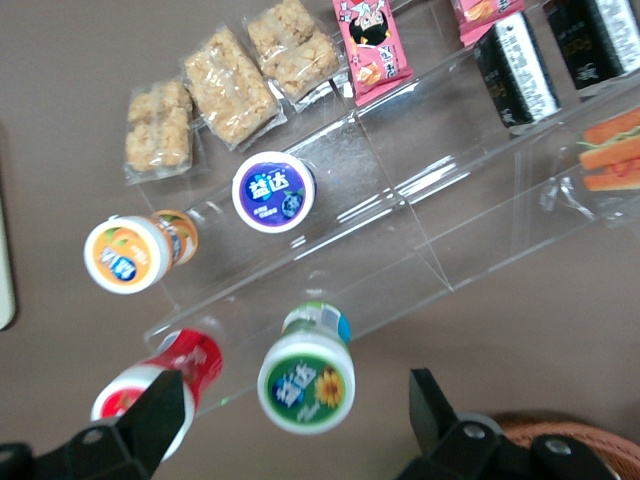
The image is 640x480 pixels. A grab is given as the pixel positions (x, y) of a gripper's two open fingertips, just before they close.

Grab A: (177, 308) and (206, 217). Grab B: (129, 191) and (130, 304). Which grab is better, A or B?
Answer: B

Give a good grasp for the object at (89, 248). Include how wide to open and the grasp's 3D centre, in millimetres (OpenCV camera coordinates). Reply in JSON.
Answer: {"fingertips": [[126, 203], [161, 294]], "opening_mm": 76, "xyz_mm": [-140, 7, 298]}

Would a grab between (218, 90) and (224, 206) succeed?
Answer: No

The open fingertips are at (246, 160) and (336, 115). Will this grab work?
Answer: No

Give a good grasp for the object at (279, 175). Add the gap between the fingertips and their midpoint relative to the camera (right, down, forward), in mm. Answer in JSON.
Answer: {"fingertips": [[273, 141], [286, 241]], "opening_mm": 75, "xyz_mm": [-33, -36, 287]}

